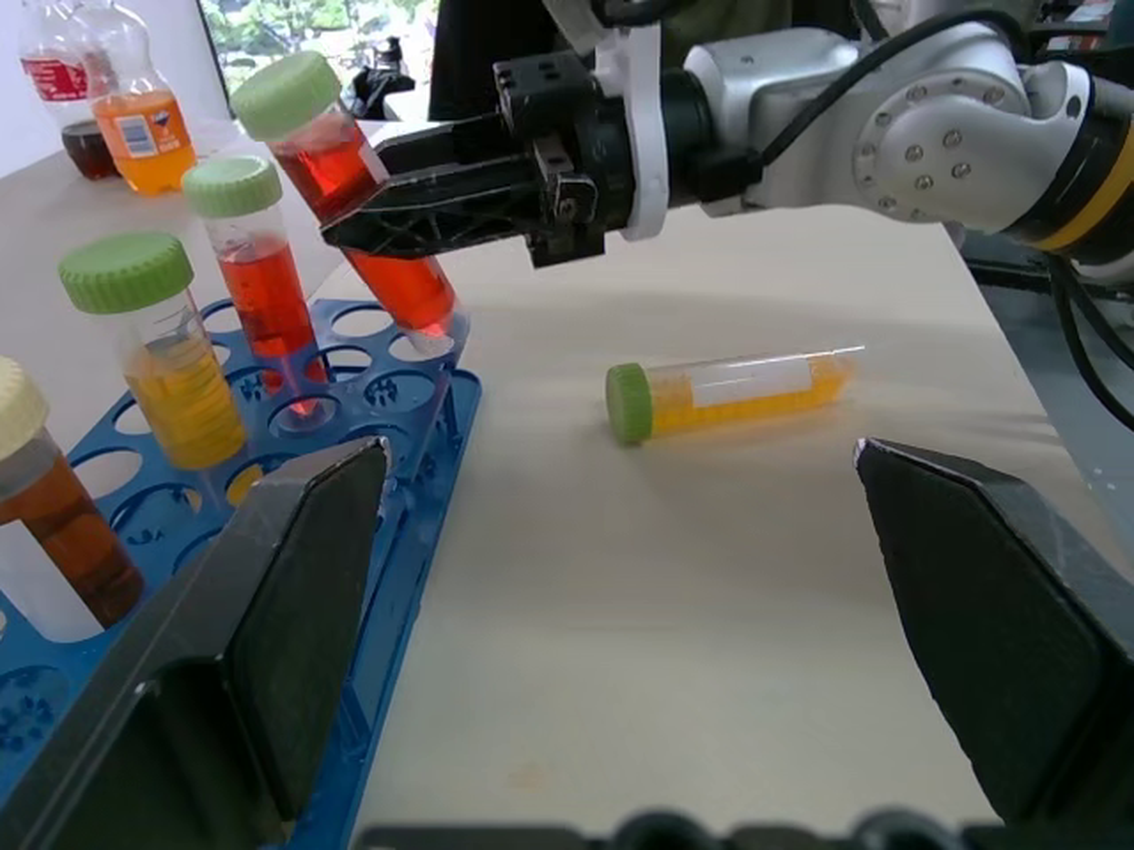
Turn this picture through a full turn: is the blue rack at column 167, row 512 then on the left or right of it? Left.
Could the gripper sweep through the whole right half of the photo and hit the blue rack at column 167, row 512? No.
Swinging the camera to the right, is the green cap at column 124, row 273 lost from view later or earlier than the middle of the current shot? Earlier.
